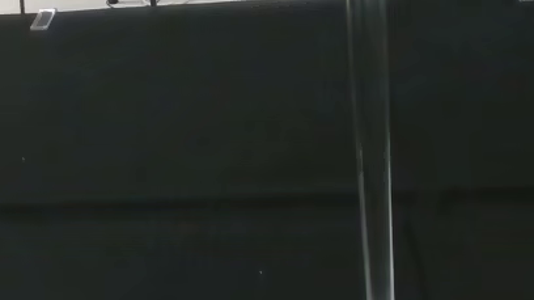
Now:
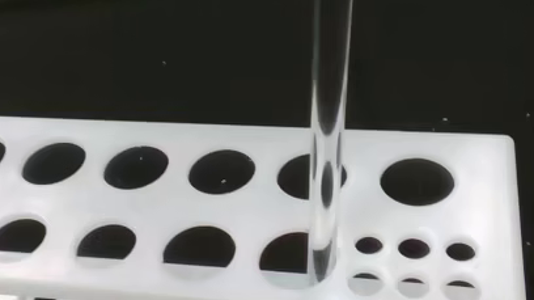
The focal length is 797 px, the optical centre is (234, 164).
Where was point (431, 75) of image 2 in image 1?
out of view
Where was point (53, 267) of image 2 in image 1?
out of view
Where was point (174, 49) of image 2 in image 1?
[270, 261]
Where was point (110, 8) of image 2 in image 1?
[216, 216]
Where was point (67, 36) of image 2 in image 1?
[180, 238]
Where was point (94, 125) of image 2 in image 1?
out of view
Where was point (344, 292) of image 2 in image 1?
out of view
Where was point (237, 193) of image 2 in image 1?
out of view
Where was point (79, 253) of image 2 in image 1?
out of view
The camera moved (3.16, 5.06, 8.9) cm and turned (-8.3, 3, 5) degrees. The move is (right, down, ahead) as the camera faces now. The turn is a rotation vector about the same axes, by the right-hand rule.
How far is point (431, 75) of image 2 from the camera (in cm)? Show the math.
In image 1: out of view, so can't triangulate
Estimated depth ≈ 40.8 cm
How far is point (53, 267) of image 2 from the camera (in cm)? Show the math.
In image 1: out of view, so can't triangulate
Estimated depth ≈ 23.0 cm
